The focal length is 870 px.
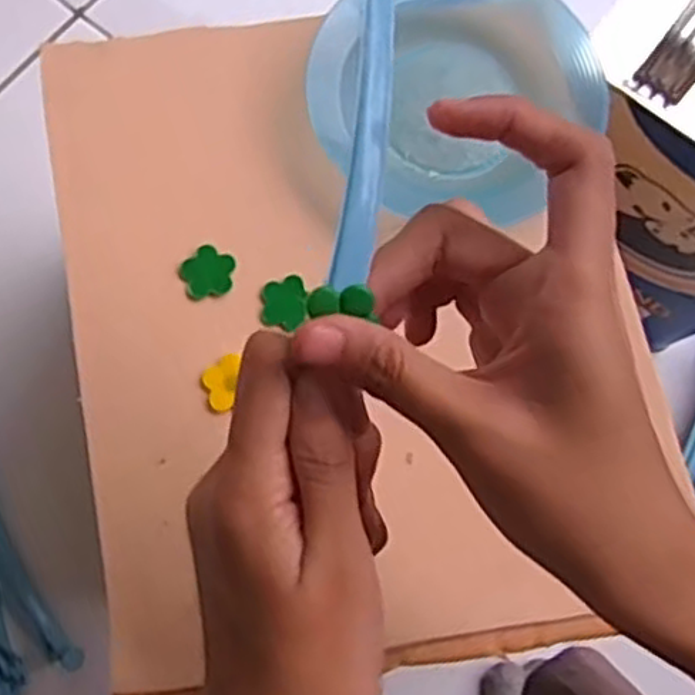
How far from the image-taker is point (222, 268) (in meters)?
0.370

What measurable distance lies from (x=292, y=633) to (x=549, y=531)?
0.068m

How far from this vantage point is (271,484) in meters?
0.233

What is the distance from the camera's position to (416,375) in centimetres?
22.2

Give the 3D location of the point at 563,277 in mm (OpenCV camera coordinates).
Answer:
(52, -18, 214)

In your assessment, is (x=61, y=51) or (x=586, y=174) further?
(x=61, y=51)

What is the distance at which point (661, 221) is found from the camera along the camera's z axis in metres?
0.485

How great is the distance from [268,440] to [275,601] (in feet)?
0.130

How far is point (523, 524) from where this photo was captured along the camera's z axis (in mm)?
222

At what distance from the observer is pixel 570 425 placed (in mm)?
215

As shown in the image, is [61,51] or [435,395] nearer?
[435,395]

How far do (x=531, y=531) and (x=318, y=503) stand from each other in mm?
53

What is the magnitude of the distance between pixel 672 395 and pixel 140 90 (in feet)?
1.386

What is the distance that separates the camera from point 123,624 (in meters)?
0.340

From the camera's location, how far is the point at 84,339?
35.7cm

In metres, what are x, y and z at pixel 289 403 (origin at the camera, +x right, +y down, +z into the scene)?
(-0.016, 0.014, 0.236)

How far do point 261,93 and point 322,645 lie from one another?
24.2cm

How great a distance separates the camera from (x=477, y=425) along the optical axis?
0.714 feet

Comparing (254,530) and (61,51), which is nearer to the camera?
(254,530)

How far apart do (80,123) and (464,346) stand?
0.691 ft

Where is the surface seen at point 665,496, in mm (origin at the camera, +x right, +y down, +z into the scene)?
(77, 35, 225)
